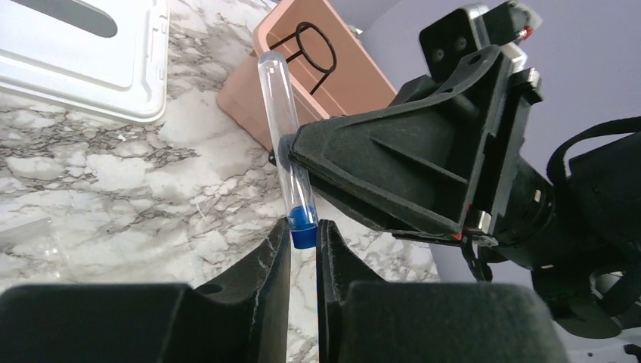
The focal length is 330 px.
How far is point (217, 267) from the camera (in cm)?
40.1
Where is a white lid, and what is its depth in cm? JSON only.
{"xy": [85, 67], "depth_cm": 34.5}
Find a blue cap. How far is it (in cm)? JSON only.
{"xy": [303, 227], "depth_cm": 13.7}
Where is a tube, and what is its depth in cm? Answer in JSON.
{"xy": [272, 63], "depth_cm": 13.2}
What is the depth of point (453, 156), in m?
0.157
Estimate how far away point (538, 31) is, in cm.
65.9
